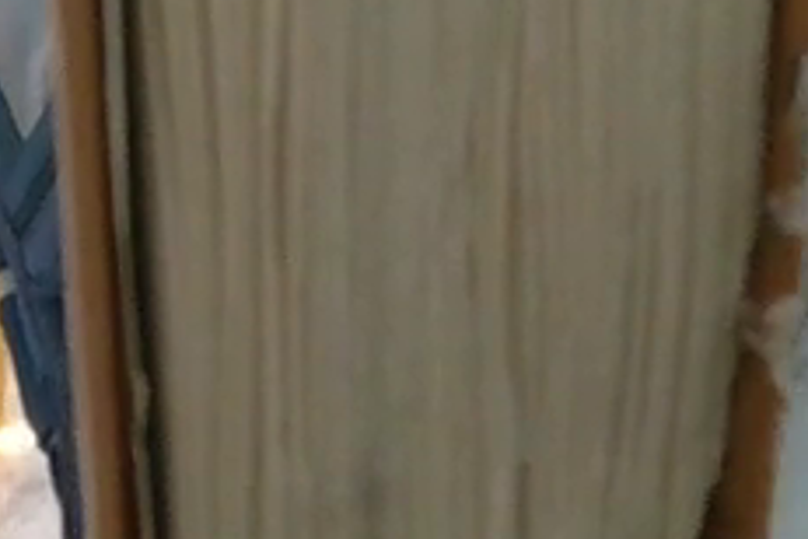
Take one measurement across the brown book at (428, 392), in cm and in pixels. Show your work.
Actual span: about 3.0 cm
Edges: (78, 392), (778, 392)
Span in the image = 778 - 78 = 700 px
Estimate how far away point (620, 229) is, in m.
0.06
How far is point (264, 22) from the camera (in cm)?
5.5
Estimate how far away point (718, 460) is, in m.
0.06
